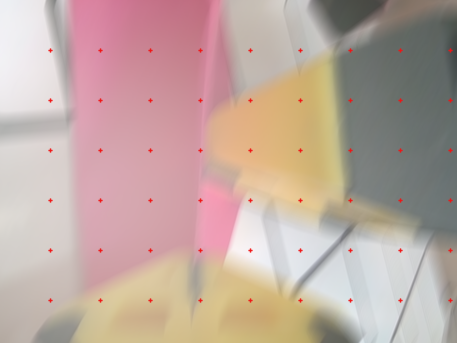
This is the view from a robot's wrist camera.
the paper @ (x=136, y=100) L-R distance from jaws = left: 20 mm
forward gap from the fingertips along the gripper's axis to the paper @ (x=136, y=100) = 51 mm
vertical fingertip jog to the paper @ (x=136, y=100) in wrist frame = up: 28 mm
